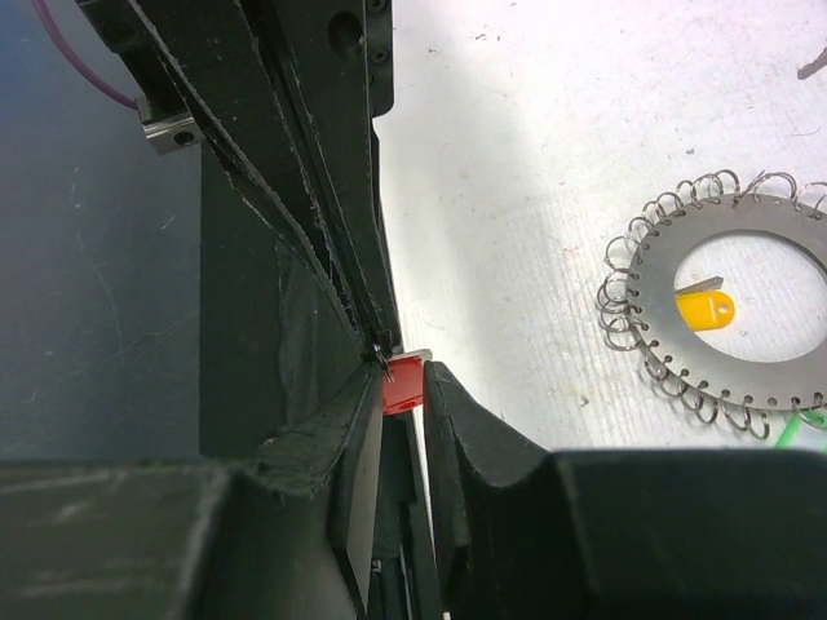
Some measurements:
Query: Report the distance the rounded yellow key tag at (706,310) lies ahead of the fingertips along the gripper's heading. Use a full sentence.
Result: The fingertips would draw even with the rounded yellow key tag at (706,310) after a forward move of 11.3 cm.
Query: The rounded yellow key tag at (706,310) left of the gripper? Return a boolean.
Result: False
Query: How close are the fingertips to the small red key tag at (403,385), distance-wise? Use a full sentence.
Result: The gap between the jaw tips and the small red key tag at (403,385) is about 0.4 cm.
